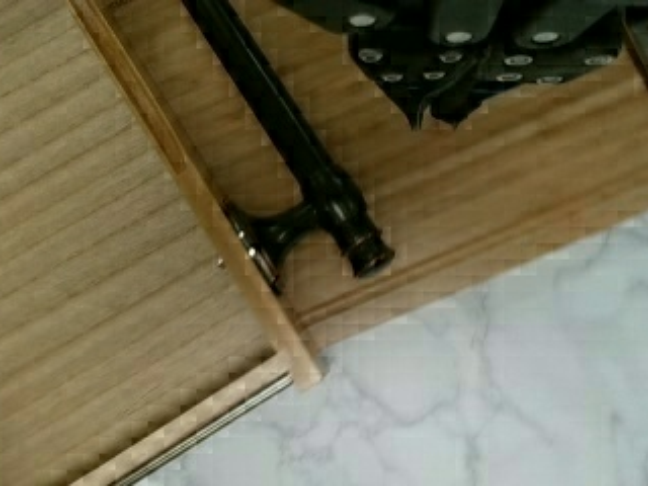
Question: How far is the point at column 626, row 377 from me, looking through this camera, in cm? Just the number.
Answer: 37.1

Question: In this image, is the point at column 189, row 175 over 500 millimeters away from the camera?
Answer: No

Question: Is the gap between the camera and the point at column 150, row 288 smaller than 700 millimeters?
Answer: Yes

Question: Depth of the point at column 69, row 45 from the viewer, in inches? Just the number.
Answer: 15.6

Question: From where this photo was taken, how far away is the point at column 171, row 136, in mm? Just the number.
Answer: 305

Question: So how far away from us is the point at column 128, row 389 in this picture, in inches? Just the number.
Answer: 14.3

